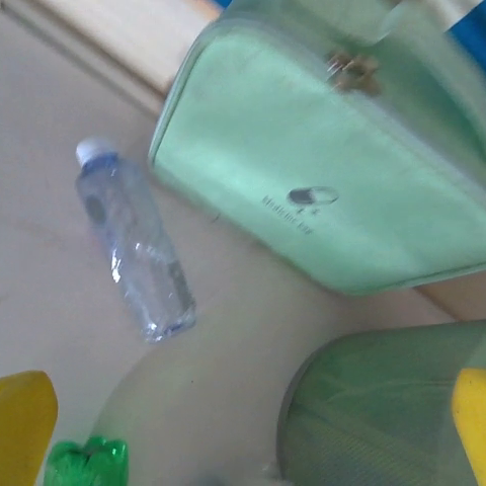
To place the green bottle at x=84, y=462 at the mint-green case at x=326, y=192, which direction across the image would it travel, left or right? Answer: Right.
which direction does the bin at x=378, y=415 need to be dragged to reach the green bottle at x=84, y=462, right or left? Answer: Left.
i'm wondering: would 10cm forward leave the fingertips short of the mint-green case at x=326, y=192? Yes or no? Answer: Yes.
